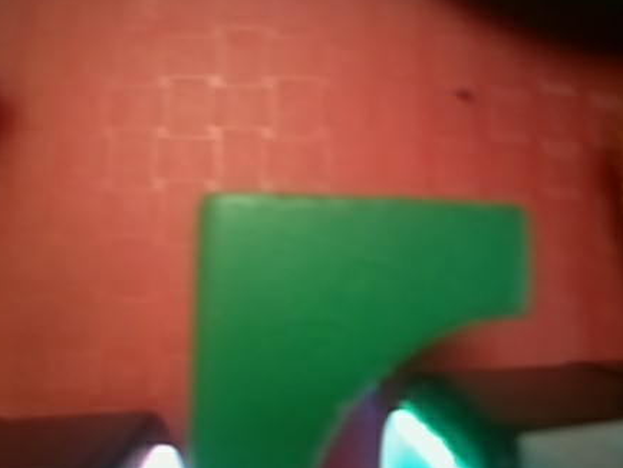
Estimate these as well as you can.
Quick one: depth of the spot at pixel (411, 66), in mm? 75 mm.
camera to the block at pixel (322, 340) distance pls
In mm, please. 66 mm.
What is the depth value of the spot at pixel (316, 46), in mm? 75 mm.
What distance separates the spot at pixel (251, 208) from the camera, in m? 0.07 m.
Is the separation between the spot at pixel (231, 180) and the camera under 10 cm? Yep.
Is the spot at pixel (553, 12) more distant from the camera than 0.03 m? Yep.
